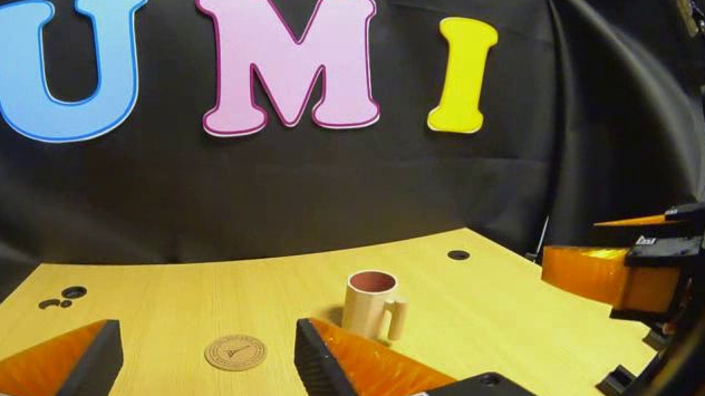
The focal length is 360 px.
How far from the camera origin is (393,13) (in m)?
0.671

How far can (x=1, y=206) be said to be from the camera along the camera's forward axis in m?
0.444

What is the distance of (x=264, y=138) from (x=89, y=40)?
0.391 metres

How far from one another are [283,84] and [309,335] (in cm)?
58.1

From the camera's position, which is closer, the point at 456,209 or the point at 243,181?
the point at 243,181

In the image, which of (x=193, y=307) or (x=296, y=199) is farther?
(x=296, y=199)

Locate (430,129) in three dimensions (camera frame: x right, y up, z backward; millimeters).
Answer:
(187, 168, -808)

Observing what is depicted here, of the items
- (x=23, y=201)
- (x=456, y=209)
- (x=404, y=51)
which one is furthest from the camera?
(x=456, y=209)

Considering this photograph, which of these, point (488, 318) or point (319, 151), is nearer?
point (488, 318)

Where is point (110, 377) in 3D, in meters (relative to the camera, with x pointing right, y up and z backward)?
(-0.087, -0.089, -0.105)

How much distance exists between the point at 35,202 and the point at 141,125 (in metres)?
0.295

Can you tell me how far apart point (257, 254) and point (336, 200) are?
0.739ft

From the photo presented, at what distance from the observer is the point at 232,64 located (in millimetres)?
568

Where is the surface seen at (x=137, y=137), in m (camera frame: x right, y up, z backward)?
(-0.377, 0.121, -0.541)

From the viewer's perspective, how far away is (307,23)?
1.984ft

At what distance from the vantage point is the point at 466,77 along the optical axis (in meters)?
0.793

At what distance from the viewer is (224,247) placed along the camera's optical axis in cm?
73.5

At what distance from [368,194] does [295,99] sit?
0.294 m

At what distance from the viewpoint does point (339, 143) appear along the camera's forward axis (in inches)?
28.58

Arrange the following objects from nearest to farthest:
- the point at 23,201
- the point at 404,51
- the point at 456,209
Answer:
the point at 23,201
the point at 404,51
the point at 456,209

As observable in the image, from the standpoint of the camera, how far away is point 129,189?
57.8 centimetres

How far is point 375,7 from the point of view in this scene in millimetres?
649

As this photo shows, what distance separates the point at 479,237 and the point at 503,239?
154 millimetres
